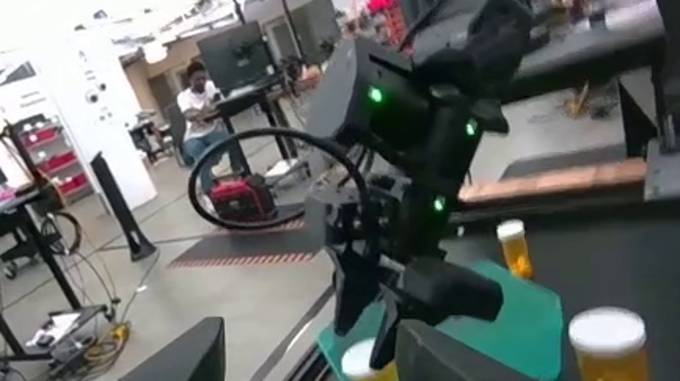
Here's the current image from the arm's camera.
**Question:** pointing at the white round cap at (358, 370): required horizontal and vertical move
**Answer:** 2.5 inches right, 6.9 inches down.

**Question:** Work out how far the white round cap at (358, 370) is from the camera's viewpoint.
**Answer:** 16.1 inches.

